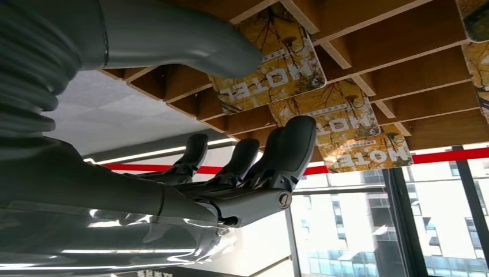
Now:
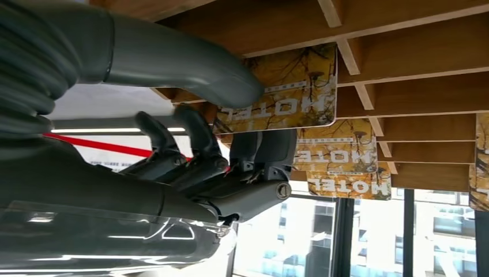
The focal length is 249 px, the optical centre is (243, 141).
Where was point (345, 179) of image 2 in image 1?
[360, 151]
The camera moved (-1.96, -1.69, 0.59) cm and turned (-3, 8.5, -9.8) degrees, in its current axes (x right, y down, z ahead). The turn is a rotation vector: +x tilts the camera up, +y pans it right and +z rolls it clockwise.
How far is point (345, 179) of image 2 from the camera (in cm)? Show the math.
In image 1: (360, 151)
Lens distortion: small
With the camera's turn undone = (360, 151) rotated by (3, -8.5, 9.8) degrees = (315, 153)
Disparity in x = 315 - 345 = -30 px
Pixels from centre = 315 - 243 = 72 px
Depth = (focal length * move right - pixels from centre * move ahead) / disparity = (249 * (-1.96) - 72 * 0.59) / (-30) = (-488.04 - 42.48) / (-30) = -530.52 / (-30) = 17.7 cm
